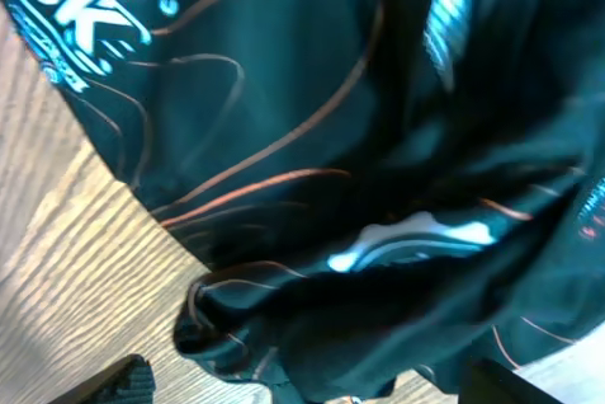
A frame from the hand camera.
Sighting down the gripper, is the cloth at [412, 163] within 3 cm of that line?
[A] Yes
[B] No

[B]

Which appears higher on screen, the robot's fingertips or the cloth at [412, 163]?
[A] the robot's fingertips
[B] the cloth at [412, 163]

[B]

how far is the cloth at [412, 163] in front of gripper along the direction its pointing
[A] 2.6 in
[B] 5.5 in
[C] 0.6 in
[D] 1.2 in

[A]

